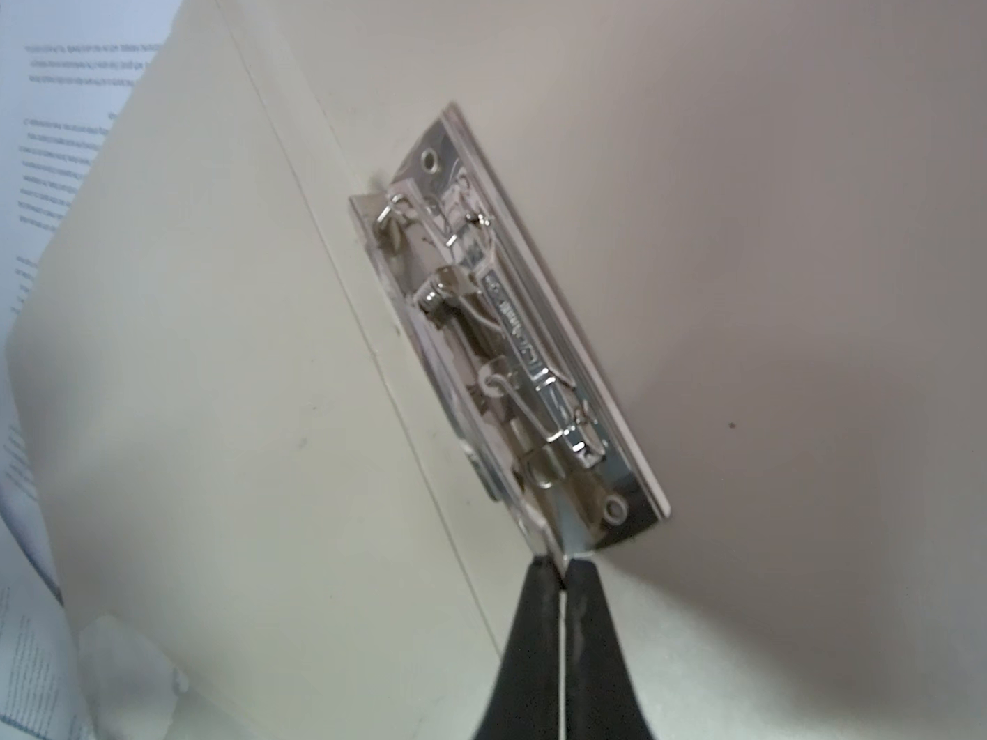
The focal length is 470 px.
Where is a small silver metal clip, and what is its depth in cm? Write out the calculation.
Position in the image: (543, 433)
Edges: (401, 164), (603, 546)
Size in the image = √((603 − 401)² + (546 − 164)²) = 432 px
Real size ≈ 9.6 cm
Distance = focal length × real size ÷ size in the image = 470 × 9.6 ÷ 432 = 10.4 cm
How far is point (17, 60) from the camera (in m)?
0.23
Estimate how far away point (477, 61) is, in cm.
10.8
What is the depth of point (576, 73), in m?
0.10
